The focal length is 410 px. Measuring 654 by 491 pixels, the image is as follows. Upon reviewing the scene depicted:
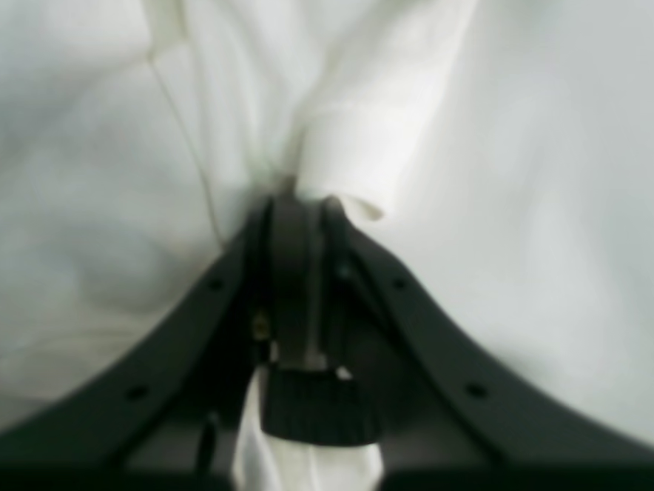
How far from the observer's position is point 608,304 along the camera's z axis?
5.98 inches

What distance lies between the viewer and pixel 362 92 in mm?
122

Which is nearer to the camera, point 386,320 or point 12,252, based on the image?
point 386,320

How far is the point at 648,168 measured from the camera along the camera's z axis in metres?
0.145

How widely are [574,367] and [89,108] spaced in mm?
192

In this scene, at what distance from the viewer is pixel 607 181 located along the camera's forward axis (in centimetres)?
14.7

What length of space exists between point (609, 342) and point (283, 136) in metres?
0.140

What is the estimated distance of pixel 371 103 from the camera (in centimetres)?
12.2

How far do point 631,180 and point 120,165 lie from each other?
172mm

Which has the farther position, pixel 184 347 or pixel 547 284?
pixel 547 284

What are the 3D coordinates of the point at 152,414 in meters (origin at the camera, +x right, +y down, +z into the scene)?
(-0.024, 0.023, 0.054)

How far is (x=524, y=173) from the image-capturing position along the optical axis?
0.148 meters

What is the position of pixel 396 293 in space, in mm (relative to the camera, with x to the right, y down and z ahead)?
(14, 10, 83)

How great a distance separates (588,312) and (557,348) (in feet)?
0.057

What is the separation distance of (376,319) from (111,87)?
10.7 cm

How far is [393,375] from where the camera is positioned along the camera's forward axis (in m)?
0.076

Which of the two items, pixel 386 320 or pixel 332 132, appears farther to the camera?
pixel 332 132

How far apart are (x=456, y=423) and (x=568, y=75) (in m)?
0.139

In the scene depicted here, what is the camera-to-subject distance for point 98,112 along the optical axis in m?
0.121

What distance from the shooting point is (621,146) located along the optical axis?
145mm

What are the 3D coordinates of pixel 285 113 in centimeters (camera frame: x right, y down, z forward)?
(-1.3, -4.1, 12.5)
